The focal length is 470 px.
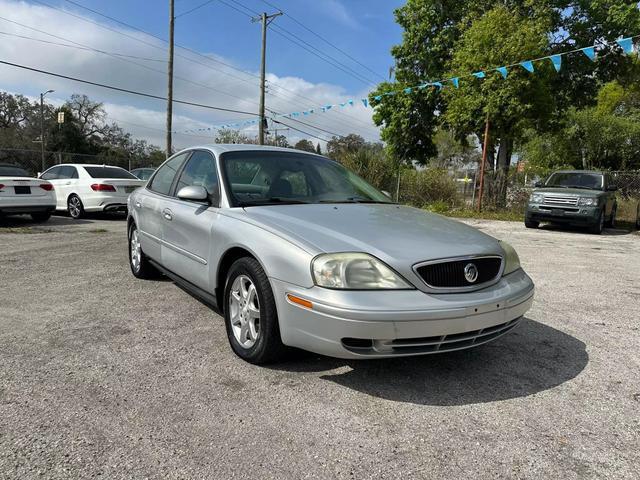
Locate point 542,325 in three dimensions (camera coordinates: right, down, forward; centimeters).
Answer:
(191, 73, 405)

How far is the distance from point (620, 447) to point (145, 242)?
4.30 metres

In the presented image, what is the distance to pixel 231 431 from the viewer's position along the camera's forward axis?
7.62 ft

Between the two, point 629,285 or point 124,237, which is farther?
point 124,237

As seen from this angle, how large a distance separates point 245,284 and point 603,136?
34.1 meters

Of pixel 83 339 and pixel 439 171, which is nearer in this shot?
pixel 83 339

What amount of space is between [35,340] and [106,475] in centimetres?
191

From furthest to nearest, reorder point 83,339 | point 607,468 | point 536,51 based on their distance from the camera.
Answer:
point 536,51, point 83,339, point 607,468

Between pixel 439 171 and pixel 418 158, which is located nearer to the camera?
pixel 439 171

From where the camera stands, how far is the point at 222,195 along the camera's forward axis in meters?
3.55

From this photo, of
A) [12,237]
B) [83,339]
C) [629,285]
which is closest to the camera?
[83,339]

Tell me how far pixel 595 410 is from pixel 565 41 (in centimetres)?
2241

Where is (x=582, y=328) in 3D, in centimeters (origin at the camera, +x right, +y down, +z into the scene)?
(224, 75, 402)

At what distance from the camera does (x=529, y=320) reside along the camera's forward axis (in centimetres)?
418

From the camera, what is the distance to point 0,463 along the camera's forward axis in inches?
79.0

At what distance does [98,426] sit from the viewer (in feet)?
7.64

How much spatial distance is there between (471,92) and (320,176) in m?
14.4

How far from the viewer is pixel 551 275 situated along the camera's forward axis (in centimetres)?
625

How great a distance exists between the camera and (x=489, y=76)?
15.9m

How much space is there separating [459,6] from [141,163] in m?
20.2

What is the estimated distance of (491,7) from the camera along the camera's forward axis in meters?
19.3

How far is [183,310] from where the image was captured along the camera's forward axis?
4227mm

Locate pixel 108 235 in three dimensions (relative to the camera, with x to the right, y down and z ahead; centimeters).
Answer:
(-405, -9, 902)
